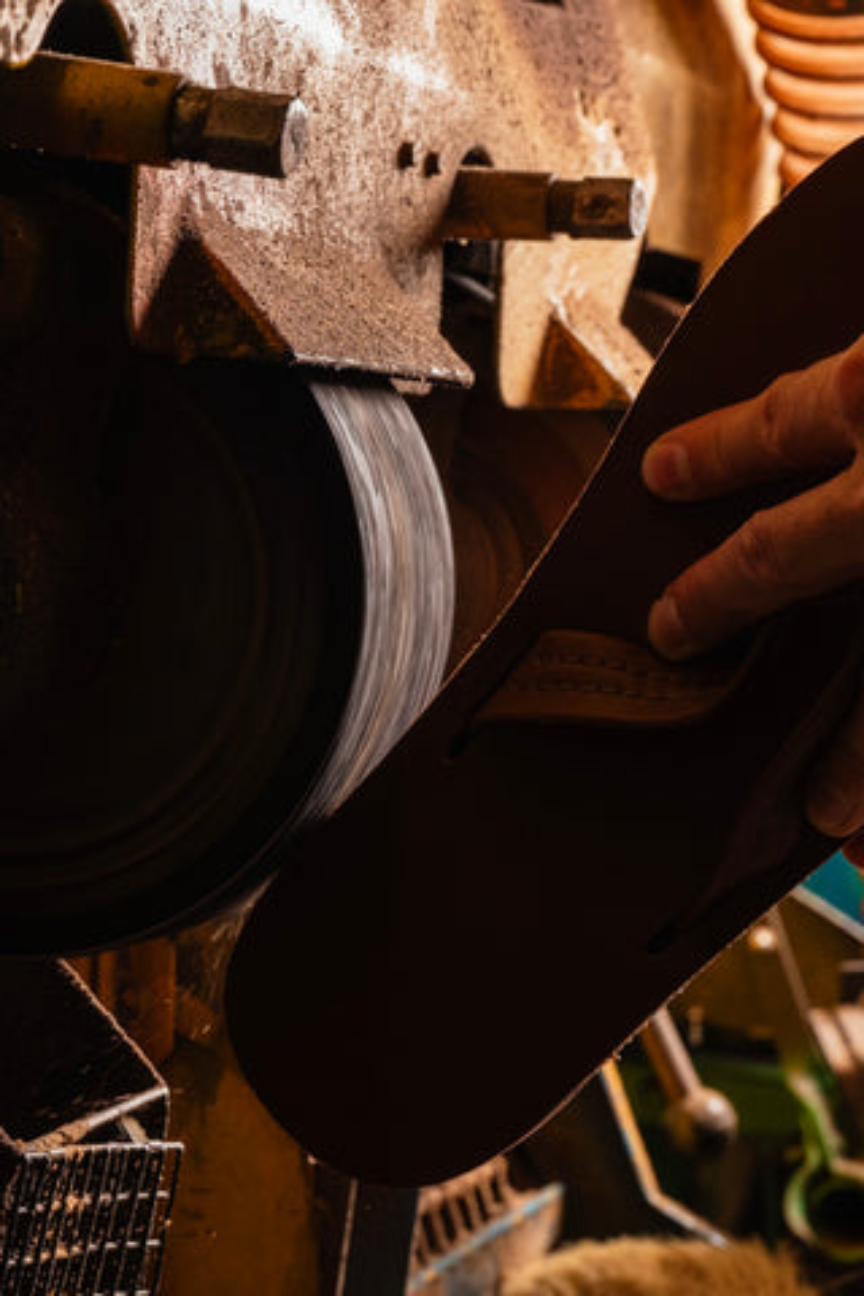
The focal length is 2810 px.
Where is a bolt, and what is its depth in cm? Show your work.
Pixel: (544, 206)
Edges: (449, 203), (646, 209)
Span in pixels = √((646 - 449)² + (209 - 203)²) = 197 px
Physical span ≈ 8.0 cm
Depth = focal length · physical span / span in pixels = 2810 · 8.0 / 197 = 114.1 cm
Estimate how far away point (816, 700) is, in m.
0.912
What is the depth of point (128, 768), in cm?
101.2
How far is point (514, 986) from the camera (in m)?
0.975
